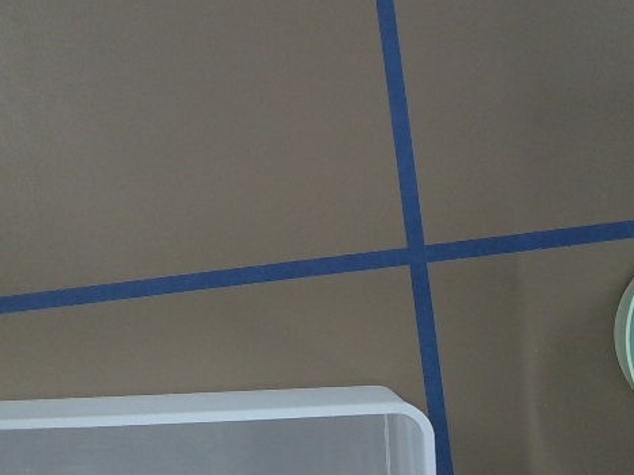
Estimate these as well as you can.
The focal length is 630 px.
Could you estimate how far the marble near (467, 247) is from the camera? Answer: I can't spot any marble.
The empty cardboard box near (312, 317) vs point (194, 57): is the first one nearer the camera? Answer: This image doesn't seem to have an empty cardboard box in it.
